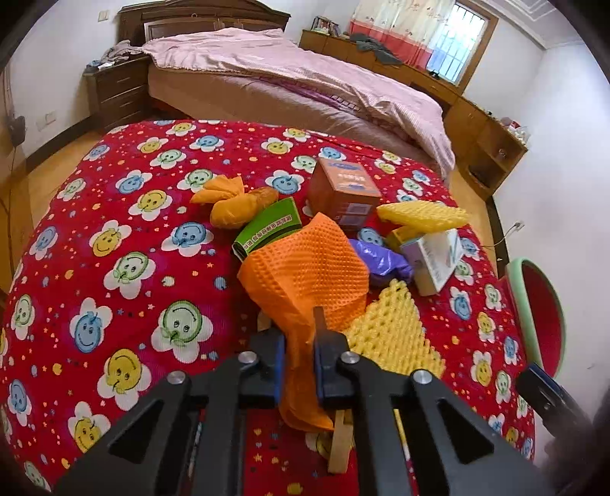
Operator: Any idea how far the orange wrapper seen at (305, 275) is from the point at (156, 324)?
Robot: ~3.9 in
Operator: Please tell me the depth of the orange wrapper seen at (305, 275) as seen from the camera.
Robot: ~4.5 in
Operator: Please estimate how far the point at (411, 103) lies from the point at (296, 379).
Robot: ~58.8 in
